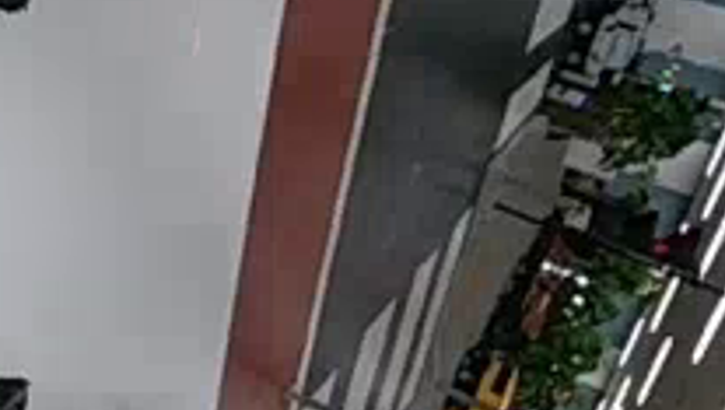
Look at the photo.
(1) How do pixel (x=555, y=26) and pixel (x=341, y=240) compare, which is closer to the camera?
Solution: Pixel (x=341, y=240).
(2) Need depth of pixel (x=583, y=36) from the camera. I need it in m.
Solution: 9.43 m.
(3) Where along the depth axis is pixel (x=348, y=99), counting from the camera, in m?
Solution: 3.08 m.
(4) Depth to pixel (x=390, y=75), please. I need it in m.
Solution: 3.45 m.
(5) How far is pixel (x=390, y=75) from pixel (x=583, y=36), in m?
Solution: 6.68 m.
